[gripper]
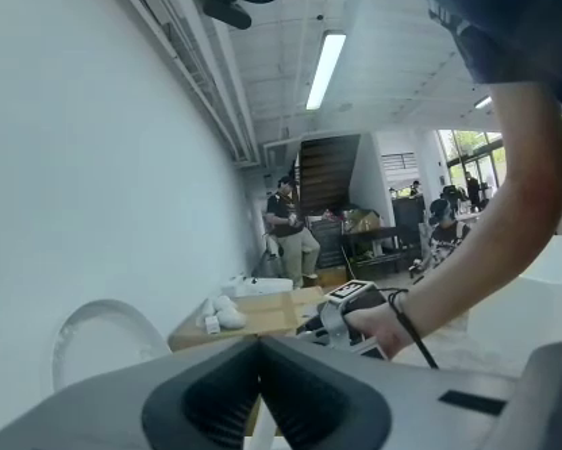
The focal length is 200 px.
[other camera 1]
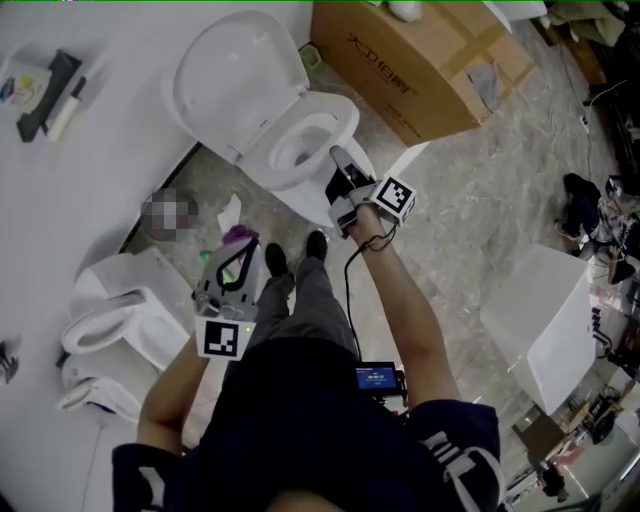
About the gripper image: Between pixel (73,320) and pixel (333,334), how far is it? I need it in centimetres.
~46.7 centimeters
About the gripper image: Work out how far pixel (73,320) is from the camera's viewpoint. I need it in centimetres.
~25.0 centimeters
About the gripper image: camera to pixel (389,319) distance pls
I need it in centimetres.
~24.3 centimeters
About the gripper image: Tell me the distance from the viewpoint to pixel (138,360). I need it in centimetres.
~37.6 centimeters
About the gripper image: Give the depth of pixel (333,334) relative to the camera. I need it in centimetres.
~25.5 centimeters
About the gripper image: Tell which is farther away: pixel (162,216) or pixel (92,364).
pixel (162,216)
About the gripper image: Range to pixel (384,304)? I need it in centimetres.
~25.9 centimeters
